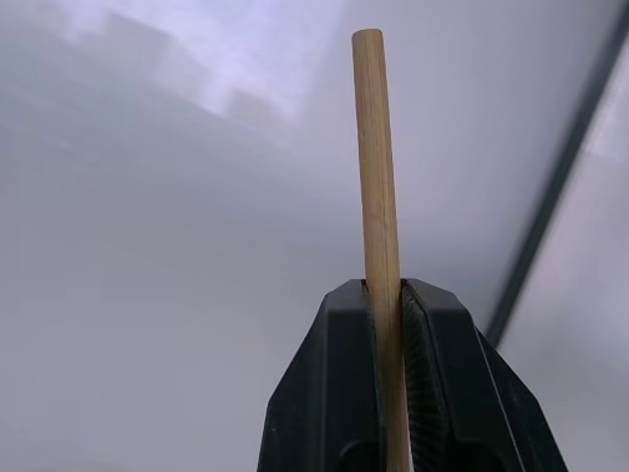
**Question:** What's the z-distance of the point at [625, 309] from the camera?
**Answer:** 77.7 cm.

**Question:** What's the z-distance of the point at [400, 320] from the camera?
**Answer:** 9.3 cm.

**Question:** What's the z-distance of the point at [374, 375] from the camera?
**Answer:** 6.6 cm.

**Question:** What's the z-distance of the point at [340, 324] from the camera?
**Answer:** 7.4 cm.

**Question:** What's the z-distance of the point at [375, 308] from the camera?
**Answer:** 9.4 cm.

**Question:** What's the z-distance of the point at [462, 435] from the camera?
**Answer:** 5.9 cm.

